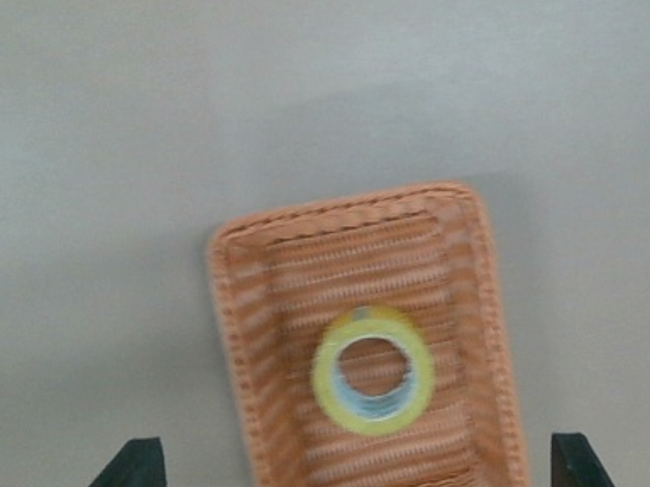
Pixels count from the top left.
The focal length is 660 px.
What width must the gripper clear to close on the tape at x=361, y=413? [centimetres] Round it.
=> Somewhere near 11 cm.
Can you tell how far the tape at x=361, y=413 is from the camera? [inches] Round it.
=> That's 24 in.
